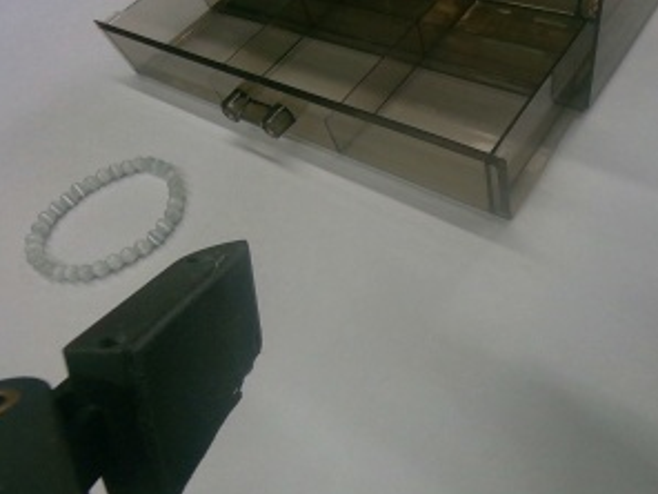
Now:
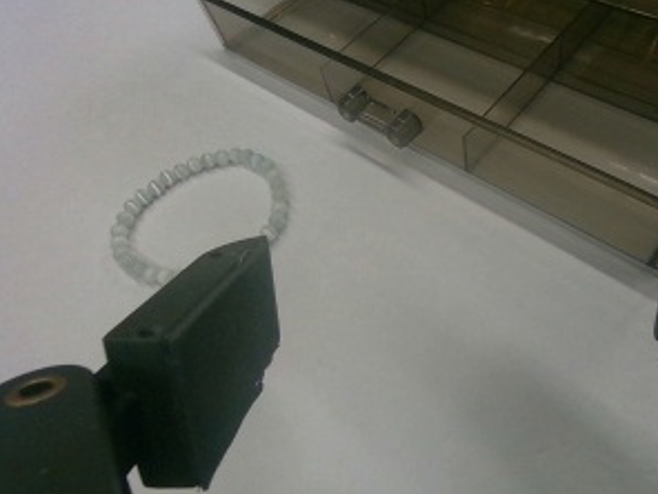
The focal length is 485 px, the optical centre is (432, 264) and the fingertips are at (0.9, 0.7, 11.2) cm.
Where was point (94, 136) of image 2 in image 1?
[16, 162]
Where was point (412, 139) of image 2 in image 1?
[286, 129]
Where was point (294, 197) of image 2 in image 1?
[191, 193]
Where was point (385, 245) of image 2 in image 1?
[266, 224]
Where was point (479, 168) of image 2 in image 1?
[350, 149]
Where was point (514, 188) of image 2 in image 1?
[376, 161]
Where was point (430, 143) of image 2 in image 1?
[304, 132]
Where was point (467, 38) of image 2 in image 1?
[348, 39]
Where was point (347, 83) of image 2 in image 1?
[230, 88]
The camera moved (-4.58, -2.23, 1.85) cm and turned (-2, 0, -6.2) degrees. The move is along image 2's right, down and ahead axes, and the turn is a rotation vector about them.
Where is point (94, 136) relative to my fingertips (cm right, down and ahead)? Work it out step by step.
Same point in image 1: (16, 162)
Lens distortion: small
Corrected for the turn = (16, 162) rotated by (2, 0, 6.2) degrees = (26, 99)
Parallax in x = 26 - 94 = -68 px
Pixels from centre = 26 - 432 = -406 px
Depth = (focal length * move right - pixels from centre * move ahead) / parallax = (485 * (-4.58) - (-406) * 1.85) / (-68) = (-2221.3 - (-751.1)) / (-68) = -1470.2 / (-68) = 21.6 cm
Right of the camera = (x - centre x) * depth / focal length = (94 - 432) * 21.6 / 485 = -15.1 cm
Down from the camera = (y - centre y) * depth / focal length = (136 - 264) * 21.6 / 485 = -5.7 cm
From the fingertips = (right, down, depth) - fingertips = (-15.1, -5.7, 21.6) - (0.9, 0.7, 11.2) = (-16.0, -6.4, 10.4) cm
Between the fingers? no
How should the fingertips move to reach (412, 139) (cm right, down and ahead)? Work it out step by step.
Same point in image 1: (286, 129)
Lens distortion: small
Corrected for the turn = (286, 129) rotated by (2, 0, 6.2) degrees = (301, 95)
Parallax in x = 301 - 412 = -111 px
Pixels from centre = 301 - 432 = -131 px
Depth = (focal length * move right - pixels from centre * move ahead) / parallax = (485 * (-4.58) - (-131) * 1.85) / (-111) = (-2221.3 - (-242.35)) / (-111) = -1978.95 / (-111) = 17.8 cm
Right of the camera = (x - centre x) * depth / focal length = (412 - 432) * 17.8 / 485 = -0.7 cm
Down from the camera = (y - centre y) * depth / focal length = (139 - 264) * 17.8 / 485 = -4.6 cm
From the fingertips = (right, down, depth) - fingertips = (-0.7, -4.6, 17.8) - (0.9, 0.7, 11.2) = (-1.6, -5.3, 6.6) cm
Between the fingers? no
